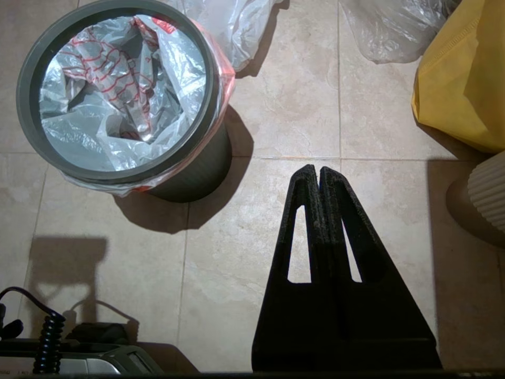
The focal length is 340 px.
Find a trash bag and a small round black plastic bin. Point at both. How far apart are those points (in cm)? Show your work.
Trash bag: at (394, 25), depth ≈ 68.5 cm
Small round black plastic bin: at (193, 183), depth ≈ 57.6 cm
Gap in the image plane ≈ 49.6 cm
Depth gap = 68.5 − 57.6 = 10.9 cm
Total distance = √(gap in the image plane² + depth gap²) = √(49.6² + 10.9²) = 50.8 cm
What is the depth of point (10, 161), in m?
0.708
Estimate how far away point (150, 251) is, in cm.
65.7
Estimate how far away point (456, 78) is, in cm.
54.6
